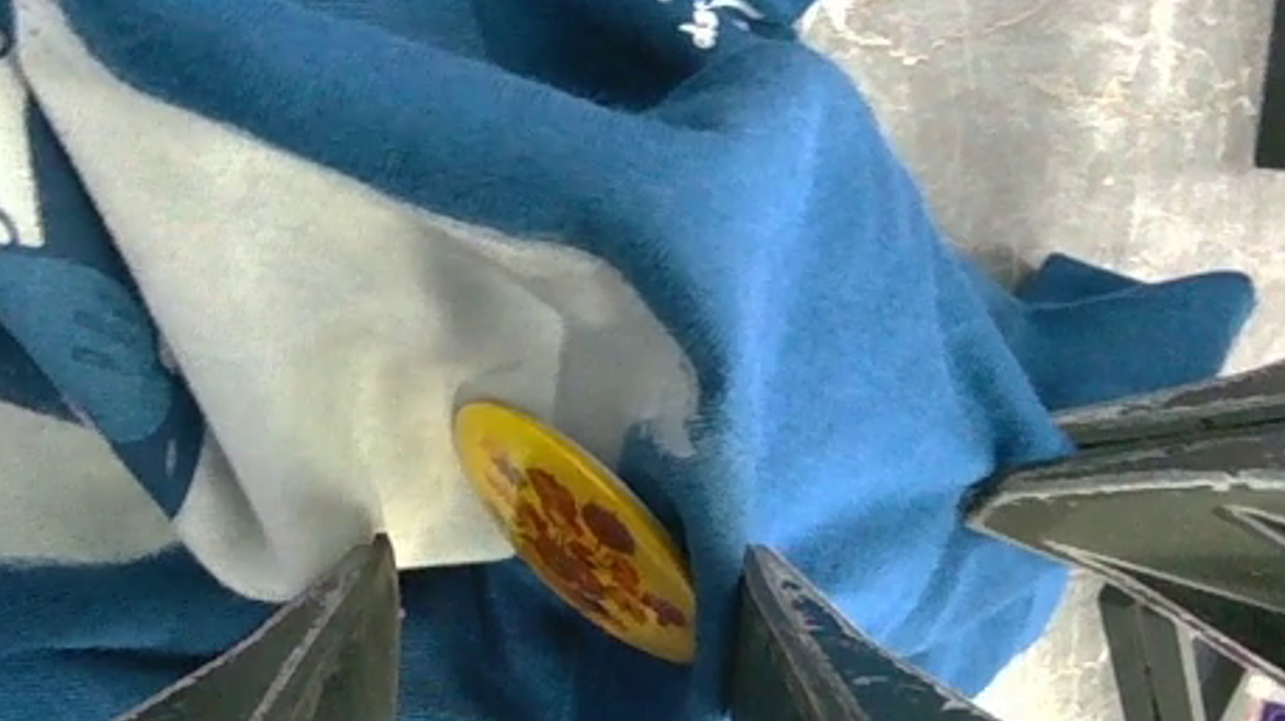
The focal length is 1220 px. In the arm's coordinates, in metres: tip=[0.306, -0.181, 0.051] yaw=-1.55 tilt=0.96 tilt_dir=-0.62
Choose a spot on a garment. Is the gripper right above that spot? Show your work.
Garment: at (40, 124)
Spot straight below the gripper: (562, 573)
Gap right in the image ≈ -0.052 m
Gap up in the image ≈ 0.052 m
Image right, in the arm's axes = (cos(yaw), sin(yaw)) = (cos(-1.55), sin(-1.55)) = (0.021, -1.000)
Image up, in the arm's axes = (-sin(yaw), cos(yaw)) = (1.000, 0.021)
Move = gap right * image right + gap up * image up = -0.052 * (0.021, -1.000) + 0.052 * (1.000, 0.021) = (0.051, 0.053) m
Target = tip + move = (0.306, -0.181) + (0.051, 0.053) = (0.357, -0.128) m
Length of the move = sqrt(0.051^2 + 0.053^2) = 0.074 m
Lined up (within 0.02 m)? 0.074 >= 0.02, so no
